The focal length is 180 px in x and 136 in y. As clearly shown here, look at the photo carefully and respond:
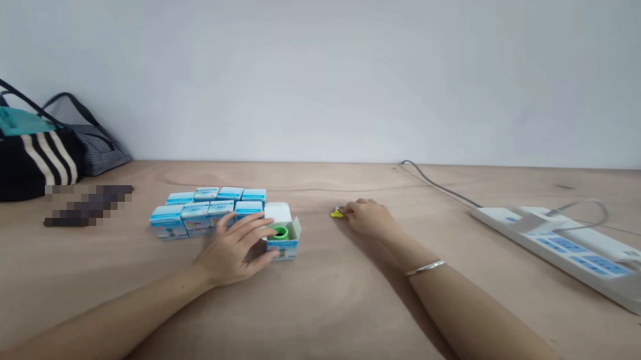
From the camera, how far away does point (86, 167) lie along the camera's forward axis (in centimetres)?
36.8

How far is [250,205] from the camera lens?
32.1 centimetres

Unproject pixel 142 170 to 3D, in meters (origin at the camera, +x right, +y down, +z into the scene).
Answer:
(-0.536, -0.035, 0.445)

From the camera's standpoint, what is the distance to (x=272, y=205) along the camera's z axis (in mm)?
328

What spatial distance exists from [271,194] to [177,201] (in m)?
0.223

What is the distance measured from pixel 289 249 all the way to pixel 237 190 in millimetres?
175

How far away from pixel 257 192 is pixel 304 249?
16.1cm

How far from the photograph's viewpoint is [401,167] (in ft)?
2.521

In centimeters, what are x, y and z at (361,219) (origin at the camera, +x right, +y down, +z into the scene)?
(6.7, 9.2, 36.2)

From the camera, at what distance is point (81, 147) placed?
1.100ft

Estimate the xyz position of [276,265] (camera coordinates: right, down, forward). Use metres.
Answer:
(-0.071, 0.178, 0.290)

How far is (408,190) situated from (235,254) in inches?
20.74

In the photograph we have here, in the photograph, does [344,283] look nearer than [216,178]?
Yes

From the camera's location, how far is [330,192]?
20.64 inches

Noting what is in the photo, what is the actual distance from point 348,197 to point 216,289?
37.7 centimetres

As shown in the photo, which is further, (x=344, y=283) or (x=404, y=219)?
(x=404, y=219)

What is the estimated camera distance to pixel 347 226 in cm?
40.5

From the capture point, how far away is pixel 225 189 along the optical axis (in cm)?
34.5

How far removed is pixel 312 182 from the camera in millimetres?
554

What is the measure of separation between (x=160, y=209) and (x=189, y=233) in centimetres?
7.9
